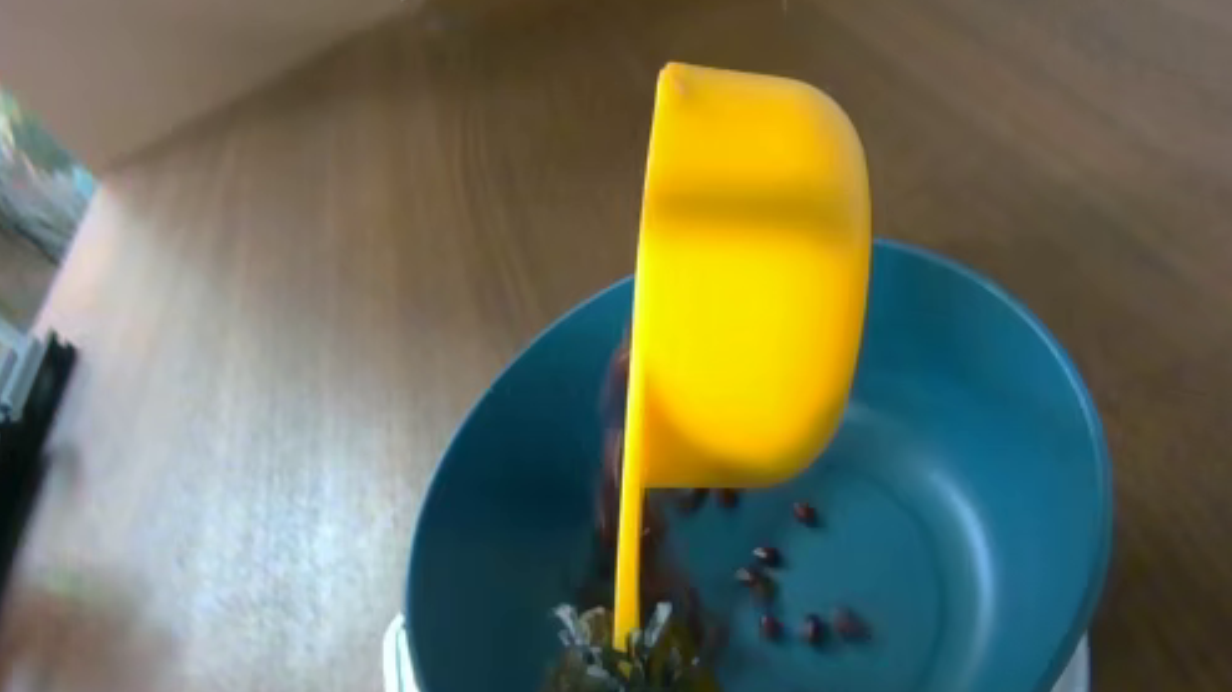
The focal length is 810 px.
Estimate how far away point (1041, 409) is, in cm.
18.8
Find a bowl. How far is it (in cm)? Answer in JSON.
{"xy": [956, 491], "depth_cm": 23.0}
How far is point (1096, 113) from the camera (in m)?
0.378
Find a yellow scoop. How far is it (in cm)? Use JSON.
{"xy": [752, 285], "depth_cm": 10.4}
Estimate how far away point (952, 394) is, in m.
0.224
